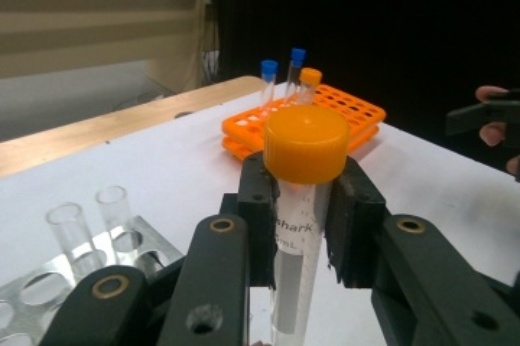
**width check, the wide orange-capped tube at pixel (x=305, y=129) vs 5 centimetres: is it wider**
no

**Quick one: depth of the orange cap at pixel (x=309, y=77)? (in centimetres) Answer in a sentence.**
It's about 32.0 centimetres away.

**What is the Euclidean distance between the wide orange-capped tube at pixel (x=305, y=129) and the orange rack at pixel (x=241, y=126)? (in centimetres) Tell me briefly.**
Somewhere around 29.8 centimetres.

